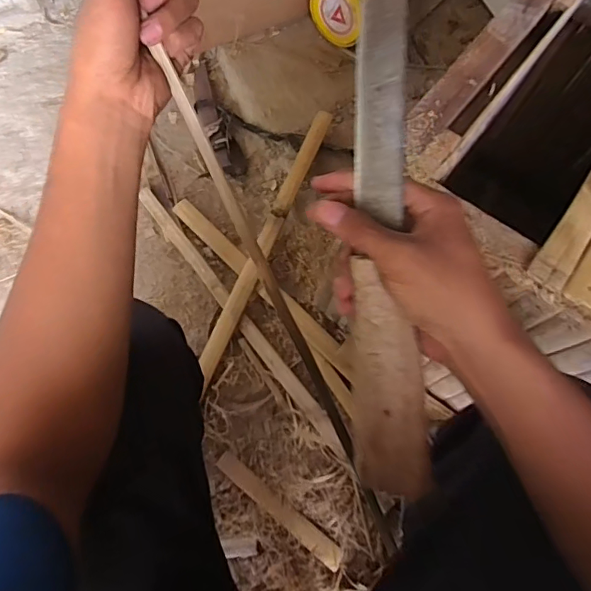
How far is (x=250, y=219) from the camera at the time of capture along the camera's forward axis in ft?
3.149

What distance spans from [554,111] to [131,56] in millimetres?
726

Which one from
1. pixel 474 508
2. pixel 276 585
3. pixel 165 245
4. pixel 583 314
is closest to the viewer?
pixel 474 508

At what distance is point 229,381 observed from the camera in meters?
0.841

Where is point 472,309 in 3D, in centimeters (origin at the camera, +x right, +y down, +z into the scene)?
(9.9, 0.3, 30.7)

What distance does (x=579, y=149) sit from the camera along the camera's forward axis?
2.576 ft

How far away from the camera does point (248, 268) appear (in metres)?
0.889

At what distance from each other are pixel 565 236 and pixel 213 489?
0.603m

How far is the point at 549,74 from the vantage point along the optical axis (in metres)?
0.770

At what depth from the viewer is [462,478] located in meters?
0.427

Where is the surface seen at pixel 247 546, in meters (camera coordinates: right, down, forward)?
(-0.080, 0.348, 0.784)

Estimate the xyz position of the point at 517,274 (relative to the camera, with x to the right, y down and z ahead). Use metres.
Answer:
(0.196, -0.027, 0.483)

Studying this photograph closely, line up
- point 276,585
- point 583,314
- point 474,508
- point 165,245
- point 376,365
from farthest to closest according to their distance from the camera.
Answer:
point 165,245 → point 276,585 → point 583,314 → point 474,508 → point 376,365

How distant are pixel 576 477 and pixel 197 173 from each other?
810 millimetres

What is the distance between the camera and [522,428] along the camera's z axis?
329mm

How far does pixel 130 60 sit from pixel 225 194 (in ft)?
0.389

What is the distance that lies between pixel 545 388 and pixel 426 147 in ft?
0.938

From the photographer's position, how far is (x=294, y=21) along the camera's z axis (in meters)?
1.056

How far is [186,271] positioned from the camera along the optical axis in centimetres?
89.8

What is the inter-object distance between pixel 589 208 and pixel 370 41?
29.9 centimetres

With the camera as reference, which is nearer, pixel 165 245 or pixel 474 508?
pixel 474 508

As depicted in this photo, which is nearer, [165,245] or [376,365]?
[376,365]
